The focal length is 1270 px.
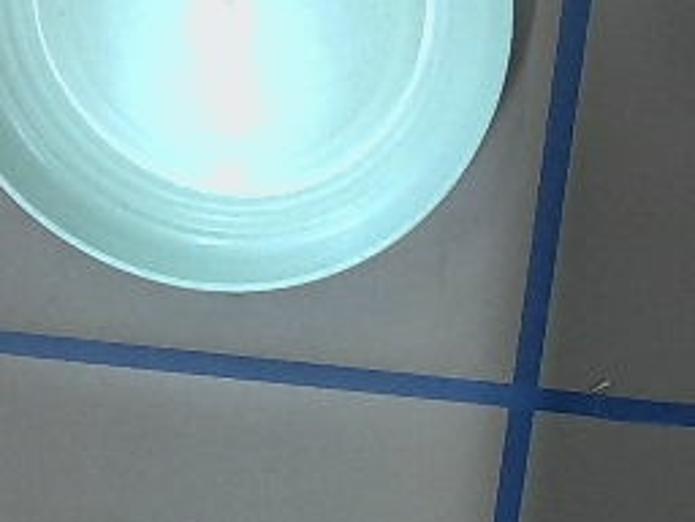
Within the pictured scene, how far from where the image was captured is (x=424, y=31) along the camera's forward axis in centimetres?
43.3

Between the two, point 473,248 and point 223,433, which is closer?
point 473,248

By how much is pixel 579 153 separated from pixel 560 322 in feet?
0.215

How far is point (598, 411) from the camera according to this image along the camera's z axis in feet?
1.587

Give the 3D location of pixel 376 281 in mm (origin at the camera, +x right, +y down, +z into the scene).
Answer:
(11, 8, 477)

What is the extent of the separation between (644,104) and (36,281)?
0.772 feet

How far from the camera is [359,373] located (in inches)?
19.28

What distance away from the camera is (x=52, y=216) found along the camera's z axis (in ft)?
1.497

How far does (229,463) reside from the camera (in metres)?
0.509

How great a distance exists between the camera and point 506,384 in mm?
484

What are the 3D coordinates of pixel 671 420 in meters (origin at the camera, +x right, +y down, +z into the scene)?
(0.125, 0.062, 0.481)

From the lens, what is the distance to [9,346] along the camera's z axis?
50.4 centimetres

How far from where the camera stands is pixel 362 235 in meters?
0.448

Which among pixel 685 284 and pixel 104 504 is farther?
pixel 104 504

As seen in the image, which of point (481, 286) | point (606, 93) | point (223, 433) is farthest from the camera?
point (223, 433)

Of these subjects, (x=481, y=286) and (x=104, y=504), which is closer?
(x=481, y=286)

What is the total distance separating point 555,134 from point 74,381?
0.683 feet

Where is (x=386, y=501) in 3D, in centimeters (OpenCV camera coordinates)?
(1.6, 9.5, 50.7)

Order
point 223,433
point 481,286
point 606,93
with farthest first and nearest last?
point 223,433 → point 481,286 → point 606,93

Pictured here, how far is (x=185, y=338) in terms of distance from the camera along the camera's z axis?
0.494 metres

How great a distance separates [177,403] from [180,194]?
0.292 feet

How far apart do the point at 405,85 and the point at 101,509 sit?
215 millimetres

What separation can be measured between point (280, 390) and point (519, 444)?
0.095 meters
